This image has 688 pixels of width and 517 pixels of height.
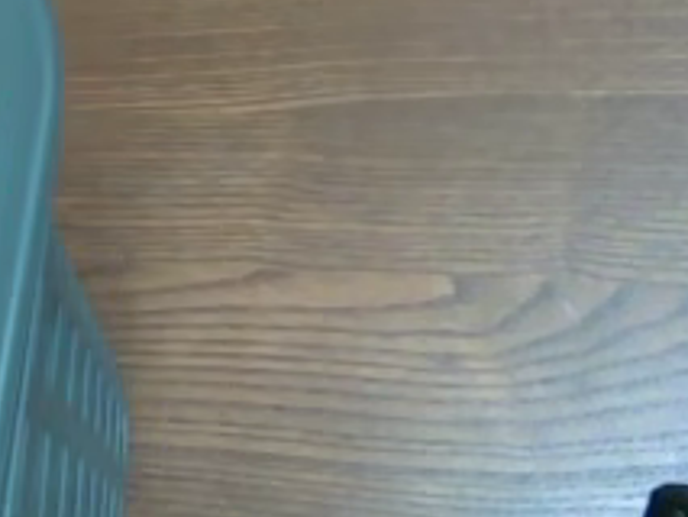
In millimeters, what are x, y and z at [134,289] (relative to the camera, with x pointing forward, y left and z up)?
(486, 99, -15)

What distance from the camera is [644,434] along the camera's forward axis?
0.457 m

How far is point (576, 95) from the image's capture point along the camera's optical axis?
509mm

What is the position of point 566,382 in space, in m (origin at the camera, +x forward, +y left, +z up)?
(0.465, -0.087, -0.050)

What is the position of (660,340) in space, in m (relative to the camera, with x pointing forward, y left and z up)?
(0.470, -0.125, -0.032)

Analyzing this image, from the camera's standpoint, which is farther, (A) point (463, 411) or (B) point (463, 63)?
(B) point (463, 63)

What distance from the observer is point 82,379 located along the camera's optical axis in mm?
313

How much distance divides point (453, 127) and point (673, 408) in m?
0.150

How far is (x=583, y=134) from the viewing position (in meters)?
0.503

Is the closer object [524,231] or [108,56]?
[524,231]

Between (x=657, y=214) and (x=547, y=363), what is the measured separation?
82mm

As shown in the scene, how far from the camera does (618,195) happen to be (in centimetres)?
49.2

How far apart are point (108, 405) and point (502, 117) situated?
23.7 cm

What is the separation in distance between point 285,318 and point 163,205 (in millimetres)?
81

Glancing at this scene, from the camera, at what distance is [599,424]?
45.9 cm

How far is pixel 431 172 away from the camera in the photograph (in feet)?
1.638

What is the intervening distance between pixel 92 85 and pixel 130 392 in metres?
0.162

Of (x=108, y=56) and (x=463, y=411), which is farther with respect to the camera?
(x=108, y=56)

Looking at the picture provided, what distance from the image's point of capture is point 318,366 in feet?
1.546

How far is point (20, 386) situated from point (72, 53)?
375 millimetres

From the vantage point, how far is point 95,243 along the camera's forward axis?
0.494m
